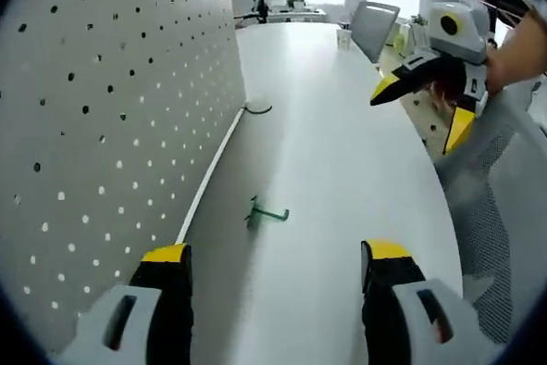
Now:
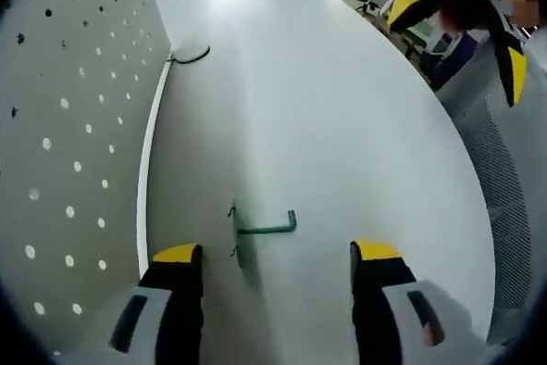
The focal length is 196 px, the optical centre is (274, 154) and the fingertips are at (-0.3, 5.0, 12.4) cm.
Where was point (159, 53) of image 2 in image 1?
[234, 96]
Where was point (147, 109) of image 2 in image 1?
[217, 144]
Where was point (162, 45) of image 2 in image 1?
[238, 90]
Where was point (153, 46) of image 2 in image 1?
[229, 87]
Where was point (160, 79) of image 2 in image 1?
[233, 122]
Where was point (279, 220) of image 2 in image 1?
[279, 211]
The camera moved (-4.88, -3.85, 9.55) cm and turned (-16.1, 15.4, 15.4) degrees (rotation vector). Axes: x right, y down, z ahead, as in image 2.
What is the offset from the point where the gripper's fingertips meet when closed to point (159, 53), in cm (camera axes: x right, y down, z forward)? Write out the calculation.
In image 1: (234, 96)
Lens distortion: too large to triangulate
Depth by eye ≈ 18.7 cm
Right of the camera ≈ -14.1 cm
Down from the camera ≈ -12.4 cm
From the fingertips = (right, down, depth) − fingertips = (-14.1, -12.4, 18.7) − (-0.3, 5.0, 12.4) = (-13.8, -17.4, 6.3) cm
Would closing now pinch that exact spot? no
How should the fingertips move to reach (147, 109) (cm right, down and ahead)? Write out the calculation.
In image 1: (217, 144)
Lens distortion: too large to triangulate
Depth by eye ≈ 16.1 cm
Right of the camera ≈ -12.5 cm
Down from the camera ≈ -4.4 cm
From the fingertips = (right, down, depth) − fingertips = (-12.5, -4.4, 16.1) − (-0.3, 5.0, 12.4) = (-12.2, -9.4, 3.7) cm
Would closing now pinch that exact spot? no
